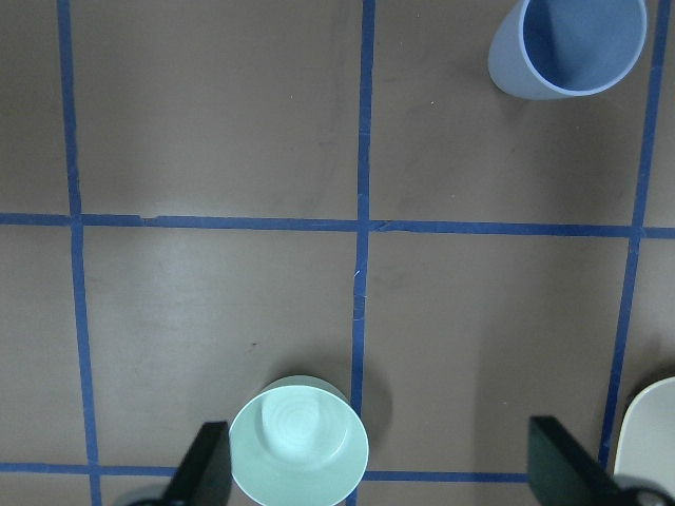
Query: Estimate the camera's range to the mint bowl near 300,443. Round it. Reply in plain English.
Result: It's roughly 46 centimeters from the lens.
Query: Tell me how far into the scene the spot at 547,191 sits, measured from the camera. Round it. Reply in plain English.
Result: About 42 centimeters from the camera.
Query: What's the range from the camera to the spot at 171,97? Round it. Reply in plain English.
Result: Its depth is about 40 centimeters.
